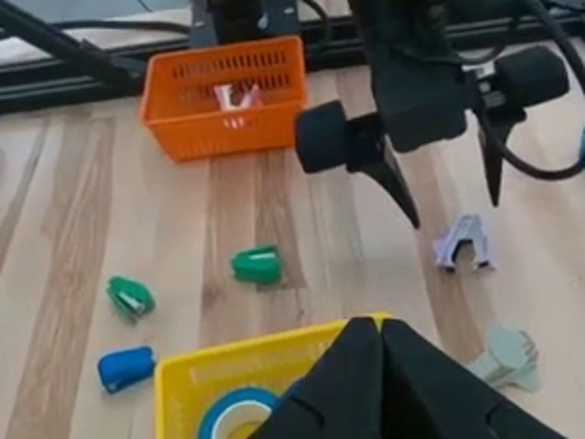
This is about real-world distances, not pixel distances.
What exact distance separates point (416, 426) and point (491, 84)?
38.2 cm

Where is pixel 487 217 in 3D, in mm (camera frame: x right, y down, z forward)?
(162, -2, 513)

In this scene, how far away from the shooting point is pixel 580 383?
40.3 cm

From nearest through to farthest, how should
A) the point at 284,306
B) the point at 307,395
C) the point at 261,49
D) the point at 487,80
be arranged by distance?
the point at 307,395, the point at 487,80, the point at 284,306, the point at 261,49

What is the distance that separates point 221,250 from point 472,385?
458 millimetres

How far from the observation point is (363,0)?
0.393m

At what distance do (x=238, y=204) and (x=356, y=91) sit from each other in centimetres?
18.7

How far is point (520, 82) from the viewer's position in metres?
0.401

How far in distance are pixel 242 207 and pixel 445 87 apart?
0.243 meters

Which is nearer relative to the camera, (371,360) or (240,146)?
(371,360)

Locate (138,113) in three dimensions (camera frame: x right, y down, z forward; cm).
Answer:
(-16.4, -11.3, 68.0)

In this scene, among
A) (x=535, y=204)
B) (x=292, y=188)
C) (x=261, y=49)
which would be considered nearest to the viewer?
(x=535, y=204)

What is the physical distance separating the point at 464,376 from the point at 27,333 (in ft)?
1.575

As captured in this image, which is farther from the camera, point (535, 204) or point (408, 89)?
point (535, 204)

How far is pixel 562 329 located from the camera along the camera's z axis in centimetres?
43.3

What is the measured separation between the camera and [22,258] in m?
0.554

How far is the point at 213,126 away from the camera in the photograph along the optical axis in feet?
1.890

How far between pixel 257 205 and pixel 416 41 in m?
0.223

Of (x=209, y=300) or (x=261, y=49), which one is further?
(x=261, y=49)

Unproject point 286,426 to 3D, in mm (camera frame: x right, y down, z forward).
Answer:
(-1, 22, 67)

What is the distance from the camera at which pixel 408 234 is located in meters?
0.511

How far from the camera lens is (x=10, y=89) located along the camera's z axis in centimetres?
71.8

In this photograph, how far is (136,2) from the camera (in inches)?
104.97
